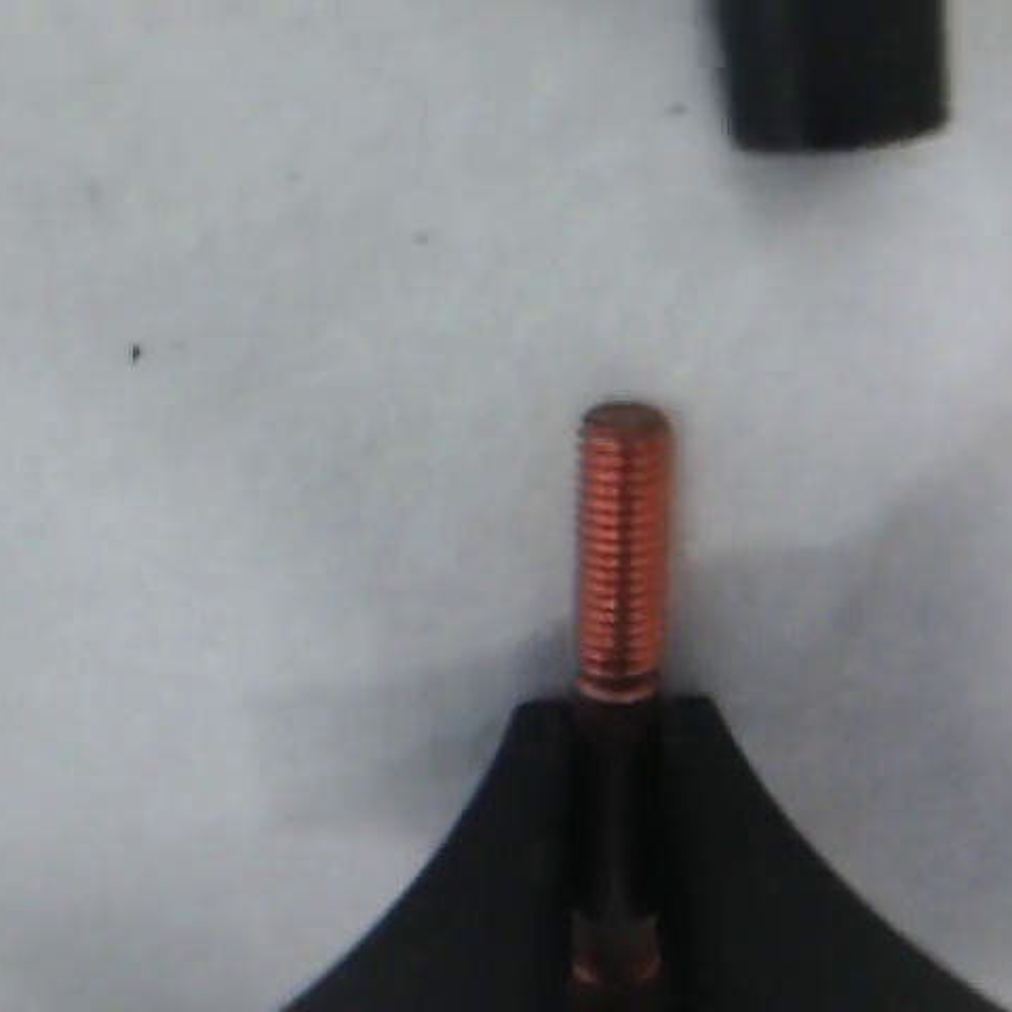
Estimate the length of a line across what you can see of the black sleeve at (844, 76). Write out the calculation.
Real size ≈ 1.8 cm
Endpoints: (722, 76), (947, 76)
Size in the image = 947 - 722 = 225 px
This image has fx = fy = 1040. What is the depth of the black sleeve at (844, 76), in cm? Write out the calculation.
Distance = focal length · real size / size in the image = 1040 · 1.8 / 225 = 8.3 cm
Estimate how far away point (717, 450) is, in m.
0.110
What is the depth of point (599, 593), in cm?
10.3
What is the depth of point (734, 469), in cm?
11.0
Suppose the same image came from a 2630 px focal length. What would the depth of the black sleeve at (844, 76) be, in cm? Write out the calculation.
Distance = focal length · real size / size in the image = 2630 · 1.8 / 225 = 21.0 cm
